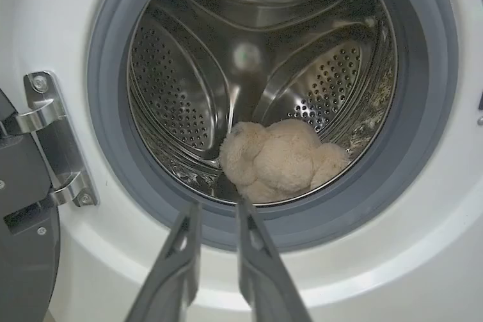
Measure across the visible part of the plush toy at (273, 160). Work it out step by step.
Physical size ≈ 18.4 cm
Edges: (221, 164), (347, 156)
Apparent size = √((347 − 221)² + (164 − 156)²) = 126 px
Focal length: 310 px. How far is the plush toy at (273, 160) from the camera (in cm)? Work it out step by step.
Depth = focal length × physical size ÷ apparent size = 310 × 18.4 ÷ 126 = 45.3 cm
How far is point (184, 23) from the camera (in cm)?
56.8
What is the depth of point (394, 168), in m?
0.323
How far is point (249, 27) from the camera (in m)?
0.575
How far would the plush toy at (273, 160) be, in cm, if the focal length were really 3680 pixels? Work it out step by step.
Depth = focal length × physical size ÷ apparent size = 3680 × 18.4 ÷ 126 = 537.4 cm
